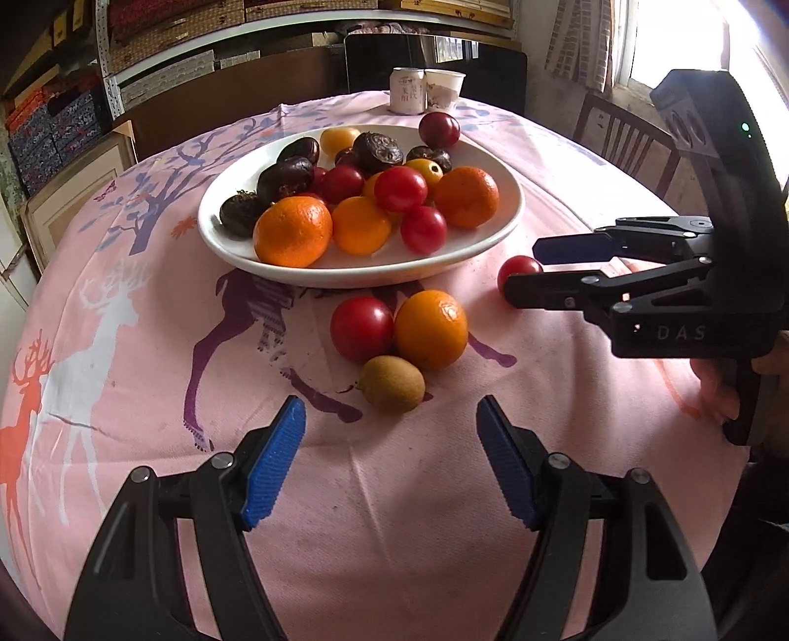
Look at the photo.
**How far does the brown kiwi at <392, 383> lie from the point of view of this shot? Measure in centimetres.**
12.1 cm

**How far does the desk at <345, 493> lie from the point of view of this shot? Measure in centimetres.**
11.2 cm

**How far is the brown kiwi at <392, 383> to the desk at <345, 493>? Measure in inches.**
2.0 in

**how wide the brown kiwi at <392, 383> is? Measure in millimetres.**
29 mm

